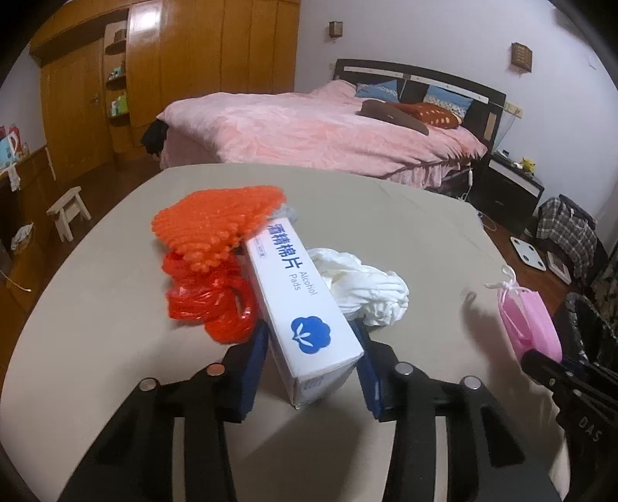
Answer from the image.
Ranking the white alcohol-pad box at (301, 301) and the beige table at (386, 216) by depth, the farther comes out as the beige table.
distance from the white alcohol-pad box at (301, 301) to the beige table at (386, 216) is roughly 206 mm
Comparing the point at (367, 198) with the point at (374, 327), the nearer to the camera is the point at (374, 327).
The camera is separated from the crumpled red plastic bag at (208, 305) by 135 mm.
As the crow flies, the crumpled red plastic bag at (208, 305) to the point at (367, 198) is 244 mm.
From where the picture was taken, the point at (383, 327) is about 162 mm away.
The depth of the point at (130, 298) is 159 mm.
